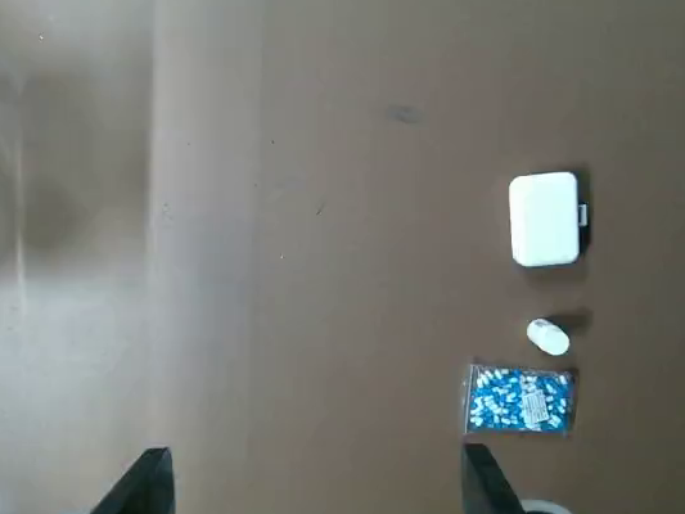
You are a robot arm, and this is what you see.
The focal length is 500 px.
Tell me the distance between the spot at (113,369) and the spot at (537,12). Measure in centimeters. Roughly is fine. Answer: 69cm.
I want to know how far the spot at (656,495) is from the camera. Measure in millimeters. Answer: 656mm.
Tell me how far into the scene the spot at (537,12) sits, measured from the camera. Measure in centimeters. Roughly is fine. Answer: 59cm.
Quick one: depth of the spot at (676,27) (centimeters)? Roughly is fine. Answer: 59cm.
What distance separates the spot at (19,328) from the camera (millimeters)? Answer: 644mm.
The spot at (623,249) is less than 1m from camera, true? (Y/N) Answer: Y.
